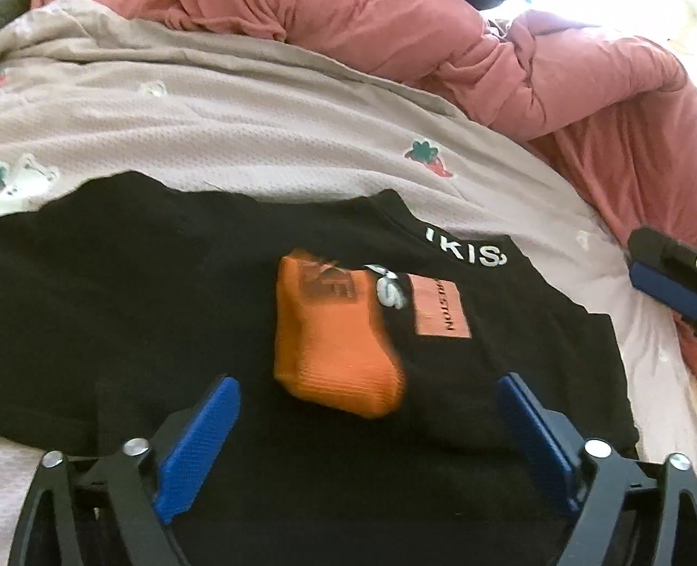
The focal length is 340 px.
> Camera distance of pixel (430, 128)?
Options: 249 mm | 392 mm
392 mm
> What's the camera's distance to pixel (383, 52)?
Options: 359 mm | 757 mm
359 mm
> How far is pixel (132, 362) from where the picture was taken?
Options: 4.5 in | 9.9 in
4.5 in
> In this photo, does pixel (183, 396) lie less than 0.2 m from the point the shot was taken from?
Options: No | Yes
Yes
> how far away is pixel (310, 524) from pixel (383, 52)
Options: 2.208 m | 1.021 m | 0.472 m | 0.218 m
0.472 m
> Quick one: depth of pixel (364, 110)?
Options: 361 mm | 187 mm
361 mm
